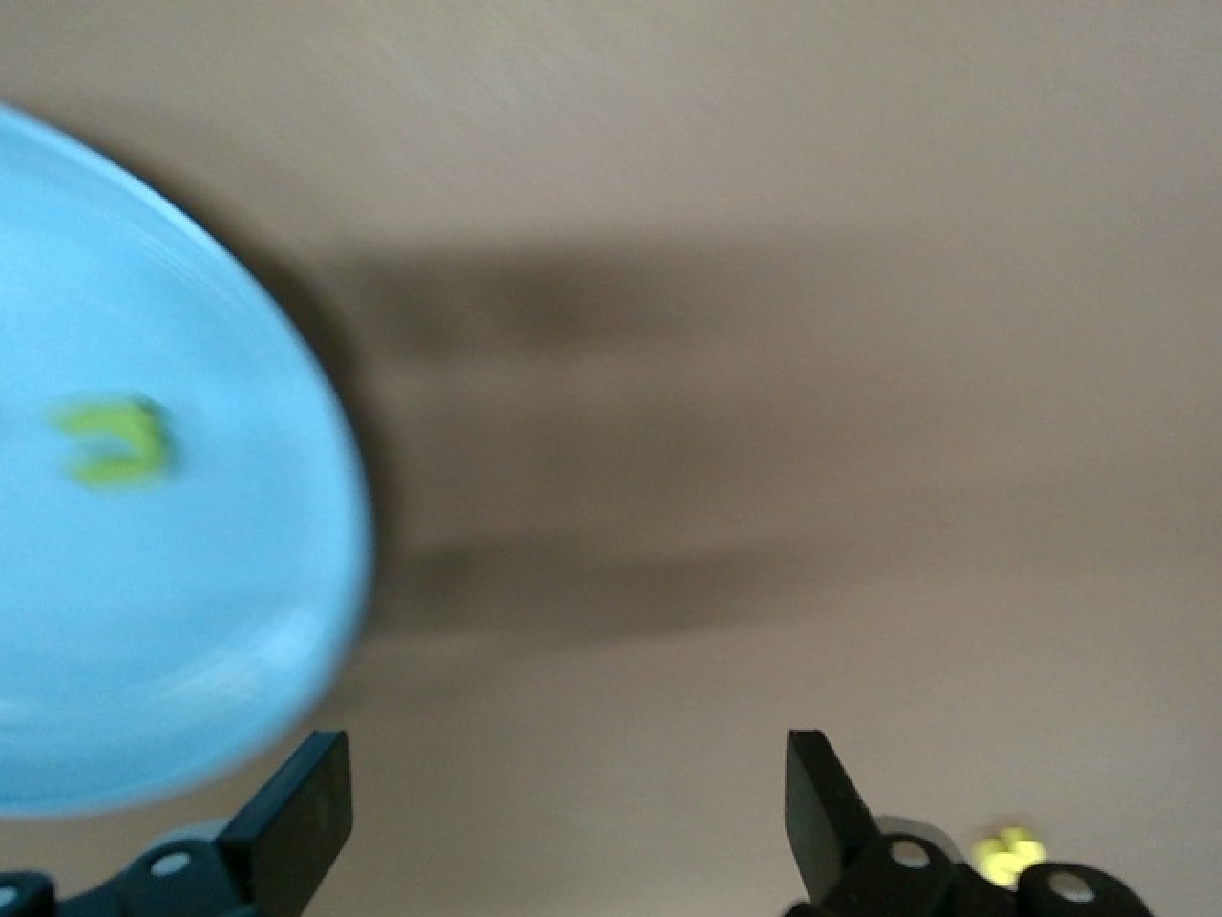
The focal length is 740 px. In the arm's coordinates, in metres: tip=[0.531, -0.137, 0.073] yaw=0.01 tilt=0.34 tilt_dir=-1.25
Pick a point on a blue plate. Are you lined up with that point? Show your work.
Blue plate: pixel (184, 507)
Going straight down, the gripper lands at: (556, 560)
Error right in the image ~ -0.105 m
Error up in the image ~ 0.031 m
Image right, in the arm's axes = (cos(yaw), sin(yaw)) = (cos(0.01), sin(0.01)) = (1.000, 0.010)
Image up, in the arm's axes = (-sin(yaw), cos(yaw)) = (-0.010, 1.000)
Move = error right * image right + error up * image up = -0.105 * (1.000, 0.010) + 0.031 * (-0.010, 1.000) = (-0.105, 0.030) m
Target = tip + move = (0.531, -0.137) + (-0.105, 0.030) = (0.426, -0.107) m
Distance to move = sqrt((-0.105)**2 + 0.030**2) = 0.109 m
Lined up (within 0.02 m)? 0.109 >= 0.02, so no
